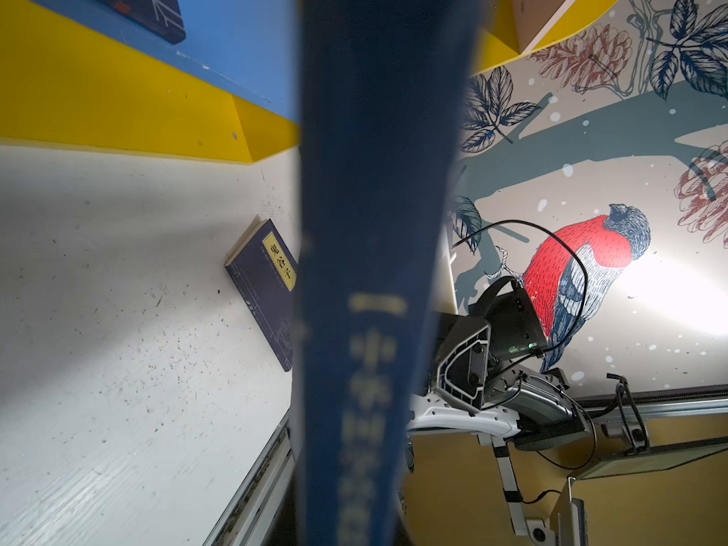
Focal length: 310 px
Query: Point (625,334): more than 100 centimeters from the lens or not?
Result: no
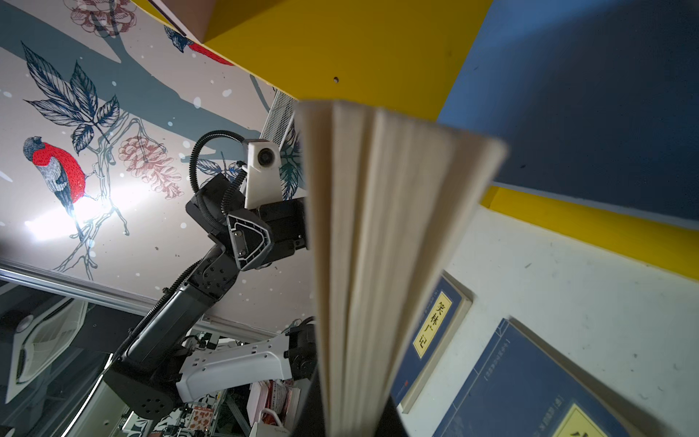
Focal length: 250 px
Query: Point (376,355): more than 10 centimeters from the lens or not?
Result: no
